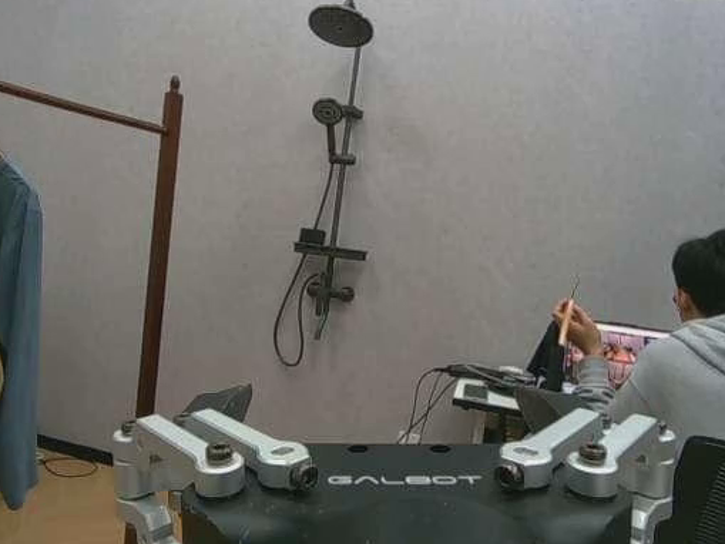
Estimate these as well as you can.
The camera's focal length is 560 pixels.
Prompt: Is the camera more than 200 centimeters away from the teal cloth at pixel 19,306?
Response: no

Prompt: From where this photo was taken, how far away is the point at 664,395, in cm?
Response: 101.7

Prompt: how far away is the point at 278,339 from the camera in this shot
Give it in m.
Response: 2.229

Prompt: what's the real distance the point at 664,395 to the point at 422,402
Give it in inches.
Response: 45.8

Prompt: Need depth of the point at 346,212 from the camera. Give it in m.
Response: 2.148

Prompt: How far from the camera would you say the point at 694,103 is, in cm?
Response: 184.3

